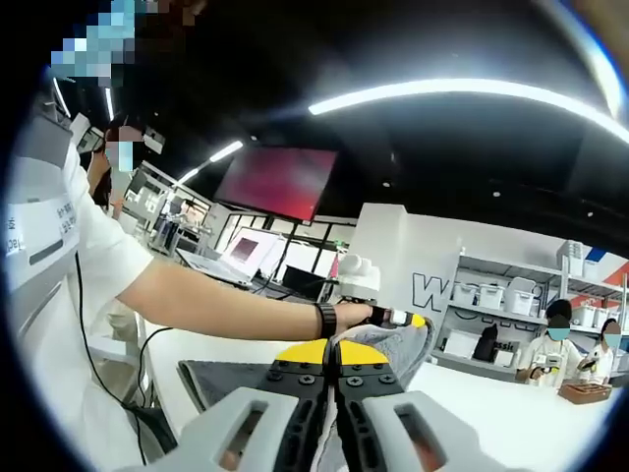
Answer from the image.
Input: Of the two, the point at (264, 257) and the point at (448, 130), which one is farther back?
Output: the point at (448, 130)
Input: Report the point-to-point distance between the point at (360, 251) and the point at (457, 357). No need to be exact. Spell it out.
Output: two hundred six centimetres
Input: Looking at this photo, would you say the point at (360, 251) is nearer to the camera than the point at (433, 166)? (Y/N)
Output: N
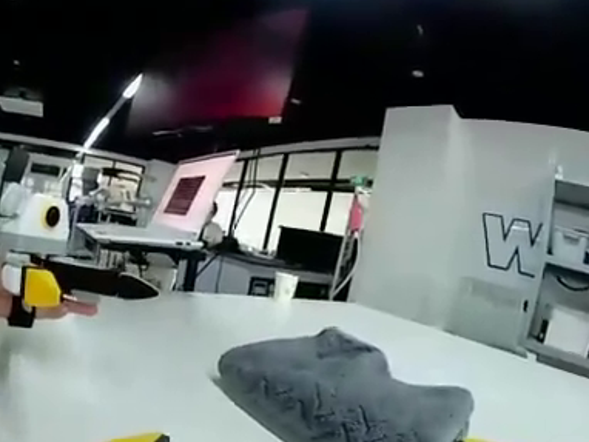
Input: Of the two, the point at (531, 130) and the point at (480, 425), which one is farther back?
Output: the point at (531, 130)
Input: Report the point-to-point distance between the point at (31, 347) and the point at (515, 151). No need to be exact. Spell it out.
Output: three hundred twenty centimetres
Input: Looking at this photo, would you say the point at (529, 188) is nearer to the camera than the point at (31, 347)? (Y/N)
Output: N
